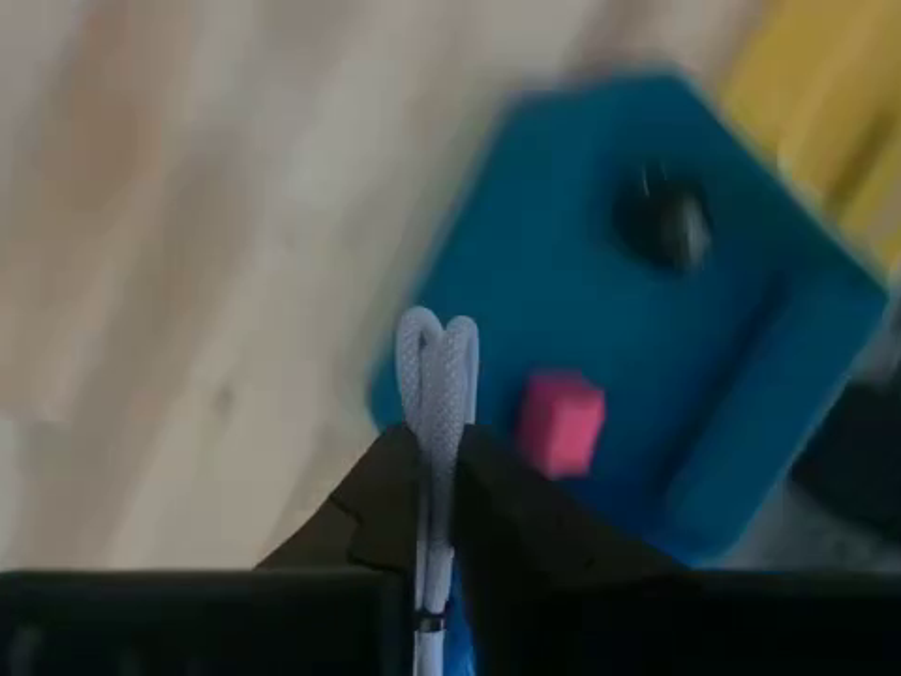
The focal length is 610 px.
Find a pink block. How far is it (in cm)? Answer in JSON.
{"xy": [562, 421], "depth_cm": 30.2}
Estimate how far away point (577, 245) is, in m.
0.308
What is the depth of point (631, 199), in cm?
30.1
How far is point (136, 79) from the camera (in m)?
0.199
